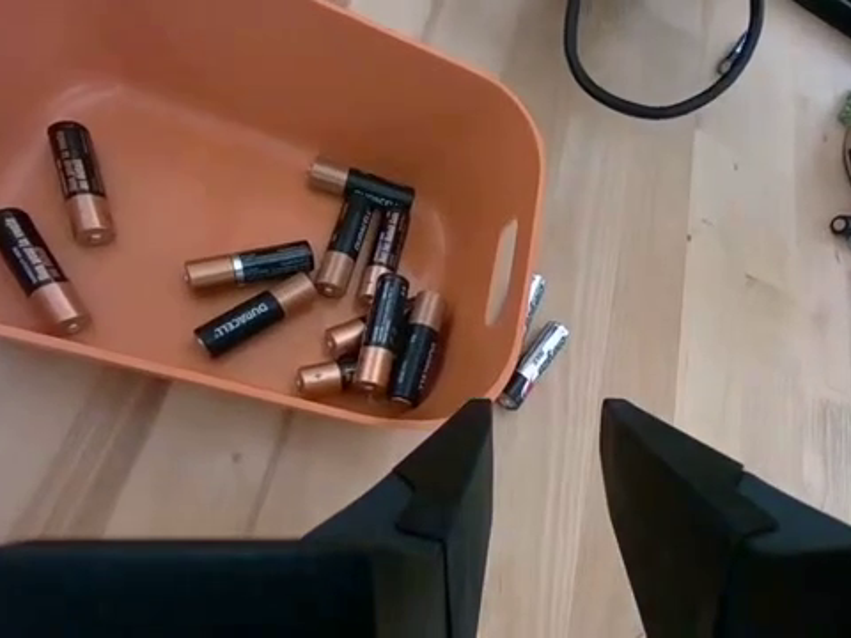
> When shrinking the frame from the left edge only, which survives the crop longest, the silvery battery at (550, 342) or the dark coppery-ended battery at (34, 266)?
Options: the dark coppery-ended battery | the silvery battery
the silvery battery
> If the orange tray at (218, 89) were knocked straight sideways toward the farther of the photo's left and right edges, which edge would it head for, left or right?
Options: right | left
right
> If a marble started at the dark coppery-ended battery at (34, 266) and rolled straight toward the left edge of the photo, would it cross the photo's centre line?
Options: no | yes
no
